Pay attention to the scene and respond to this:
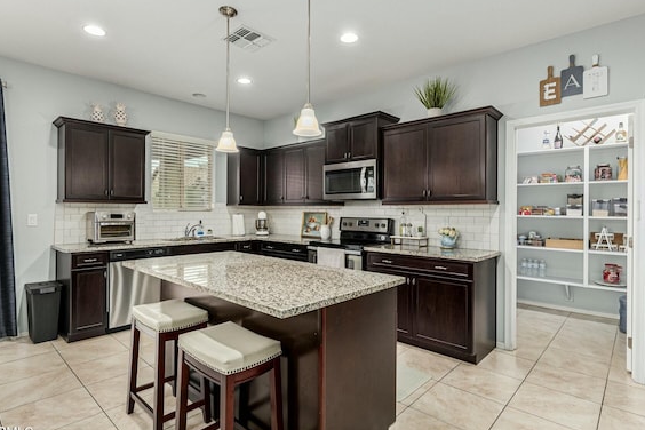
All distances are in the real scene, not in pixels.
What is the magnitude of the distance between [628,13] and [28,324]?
20.0 ft

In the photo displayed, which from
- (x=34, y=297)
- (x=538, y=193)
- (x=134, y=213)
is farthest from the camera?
(x=538, y=193)

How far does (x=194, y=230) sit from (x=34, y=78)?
2.46m

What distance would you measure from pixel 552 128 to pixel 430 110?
85.5 inches

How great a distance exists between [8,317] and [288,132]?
411 centimetres

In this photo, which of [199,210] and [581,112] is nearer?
[581,112]

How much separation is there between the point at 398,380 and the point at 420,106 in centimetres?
288

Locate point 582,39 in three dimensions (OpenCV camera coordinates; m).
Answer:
(2.21, -1.49, 3.17)

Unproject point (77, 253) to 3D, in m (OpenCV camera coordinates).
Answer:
(-2.42, 0.38, 3.65)

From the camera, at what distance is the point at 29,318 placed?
371 centimetres

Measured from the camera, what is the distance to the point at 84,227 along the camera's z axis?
4237 millimetres

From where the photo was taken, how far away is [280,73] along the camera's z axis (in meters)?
4.16

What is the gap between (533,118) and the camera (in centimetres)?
342

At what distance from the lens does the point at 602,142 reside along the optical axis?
4504 millimetres

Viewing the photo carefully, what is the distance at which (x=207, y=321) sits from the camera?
2.33 meters

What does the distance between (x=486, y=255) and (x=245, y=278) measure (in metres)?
2.31

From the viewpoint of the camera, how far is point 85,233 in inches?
168

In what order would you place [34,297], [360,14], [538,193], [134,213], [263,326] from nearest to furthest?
[263,326], [360,14], [34,297], [134,213], [538,193]

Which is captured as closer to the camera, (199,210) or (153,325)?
(153,325)

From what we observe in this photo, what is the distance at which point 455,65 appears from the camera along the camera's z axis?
3.91 m

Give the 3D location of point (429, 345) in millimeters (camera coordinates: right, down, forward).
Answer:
(1000, 1225, 3513)

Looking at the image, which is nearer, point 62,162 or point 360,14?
point 360,14

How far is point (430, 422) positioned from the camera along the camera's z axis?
2373mm
